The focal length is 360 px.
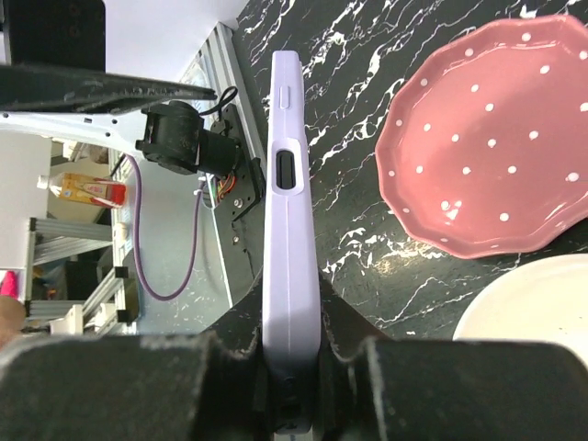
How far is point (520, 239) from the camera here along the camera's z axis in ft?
0.877

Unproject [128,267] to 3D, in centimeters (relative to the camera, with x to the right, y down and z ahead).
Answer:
(-39.6, 10.1, 83.6)

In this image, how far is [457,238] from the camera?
0.994 ft

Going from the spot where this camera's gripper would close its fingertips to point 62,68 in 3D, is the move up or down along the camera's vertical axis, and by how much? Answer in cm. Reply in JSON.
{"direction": "up", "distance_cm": 8.6}

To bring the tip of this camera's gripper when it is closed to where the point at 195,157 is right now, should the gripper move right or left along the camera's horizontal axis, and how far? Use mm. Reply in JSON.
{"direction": "left", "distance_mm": 137}

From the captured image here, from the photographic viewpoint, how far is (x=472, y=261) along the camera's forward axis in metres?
0.303

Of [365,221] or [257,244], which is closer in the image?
[365,221]

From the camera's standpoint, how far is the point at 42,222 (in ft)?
6.914

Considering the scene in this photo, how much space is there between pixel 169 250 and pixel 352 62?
0.482m

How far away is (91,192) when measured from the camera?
2.827 ft

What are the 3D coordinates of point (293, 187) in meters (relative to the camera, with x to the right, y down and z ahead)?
(-0.001, -0.010, 0.095)

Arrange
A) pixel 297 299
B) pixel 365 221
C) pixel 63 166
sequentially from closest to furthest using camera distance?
pixel 297 299, pixel 365 221, pixel 63 166

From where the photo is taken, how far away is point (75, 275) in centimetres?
243.6

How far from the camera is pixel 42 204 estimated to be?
2156 mm

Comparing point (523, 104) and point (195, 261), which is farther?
point (195, 261)

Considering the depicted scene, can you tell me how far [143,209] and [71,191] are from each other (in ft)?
0.592

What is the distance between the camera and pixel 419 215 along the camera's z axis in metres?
0.331

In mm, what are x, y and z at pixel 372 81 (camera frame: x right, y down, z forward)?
(85, -162, 407)

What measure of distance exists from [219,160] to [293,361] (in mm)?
489

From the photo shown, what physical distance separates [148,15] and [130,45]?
2.92 inches

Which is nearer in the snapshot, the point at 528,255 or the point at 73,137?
the point at 528,255

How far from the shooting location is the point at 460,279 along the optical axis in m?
0.308

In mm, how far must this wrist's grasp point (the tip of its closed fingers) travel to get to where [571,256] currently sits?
161

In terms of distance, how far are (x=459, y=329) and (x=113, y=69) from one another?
30.93 inches

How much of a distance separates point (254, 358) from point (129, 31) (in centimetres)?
77.7

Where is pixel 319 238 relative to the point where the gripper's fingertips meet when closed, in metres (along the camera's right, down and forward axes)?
(0.028, -0.003, 0.282)

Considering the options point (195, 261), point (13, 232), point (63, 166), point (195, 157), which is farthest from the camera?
point (63, 166)
